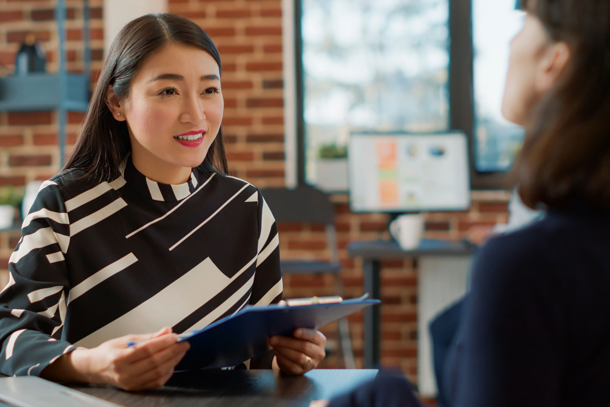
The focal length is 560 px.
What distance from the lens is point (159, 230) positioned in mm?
1110

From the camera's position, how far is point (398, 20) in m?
3.13

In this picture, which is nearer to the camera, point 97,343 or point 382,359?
point 97,343

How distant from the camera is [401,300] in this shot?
3.10m

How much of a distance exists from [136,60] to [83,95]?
210cm

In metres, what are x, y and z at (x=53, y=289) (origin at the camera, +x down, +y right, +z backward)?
(0.15, -0.43, -0.97)

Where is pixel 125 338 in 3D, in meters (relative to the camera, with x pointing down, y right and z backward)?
(0.20, -0.26, -0.82)

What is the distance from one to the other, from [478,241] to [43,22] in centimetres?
257

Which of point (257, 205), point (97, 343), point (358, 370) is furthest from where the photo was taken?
point (257, 205)

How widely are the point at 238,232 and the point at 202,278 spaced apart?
5.3 inches

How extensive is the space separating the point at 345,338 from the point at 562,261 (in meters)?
2.60

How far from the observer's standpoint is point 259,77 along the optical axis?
3.15 metres

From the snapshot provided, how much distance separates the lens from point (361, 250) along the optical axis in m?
2.44

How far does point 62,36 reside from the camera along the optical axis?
9.38 ft

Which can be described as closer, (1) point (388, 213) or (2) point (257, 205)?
(2) point (257, 205)

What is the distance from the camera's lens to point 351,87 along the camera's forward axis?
3180 millimetres

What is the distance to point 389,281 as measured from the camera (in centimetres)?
310

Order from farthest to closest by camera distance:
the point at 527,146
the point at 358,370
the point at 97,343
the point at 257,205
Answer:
the point at 257,205 > the point at 97,343 > the point at 358,370 > the point at 527,146

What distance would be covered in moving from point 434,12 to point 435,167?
3.11 feet

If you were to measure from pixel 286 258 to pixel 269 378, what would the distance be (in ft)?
7.51

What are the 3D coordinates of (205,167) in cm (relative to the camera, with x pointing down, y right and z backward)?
(-8, -23, -130)

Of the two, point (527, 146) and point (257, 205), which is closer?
point (527, 146)

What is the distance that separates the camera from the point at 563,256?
0.49 m
